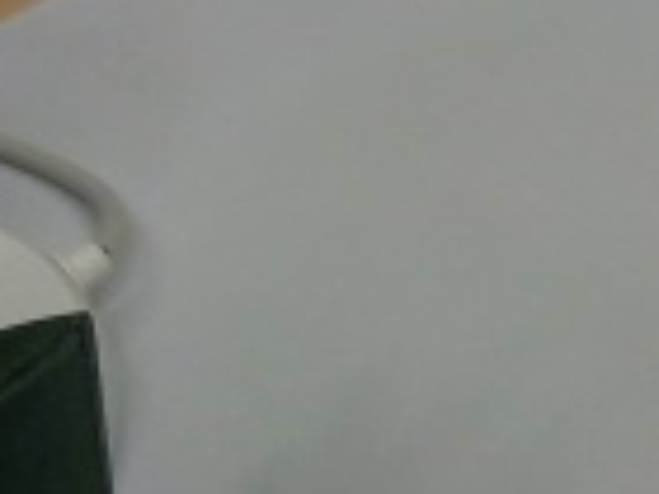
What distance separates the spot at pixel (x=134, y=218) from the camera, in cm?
Around 30.7cm
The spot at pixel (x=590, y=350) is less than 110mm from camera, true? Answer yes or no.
No
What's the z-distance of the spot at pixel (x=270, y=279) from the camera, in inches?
Around 11.2in
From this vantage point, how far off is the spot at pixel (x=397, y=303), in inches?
Around 10.8in
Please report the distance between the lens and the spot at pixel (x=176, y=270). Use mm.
Around 291mm
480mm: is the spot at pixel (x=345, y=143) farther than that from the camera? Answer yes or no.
No
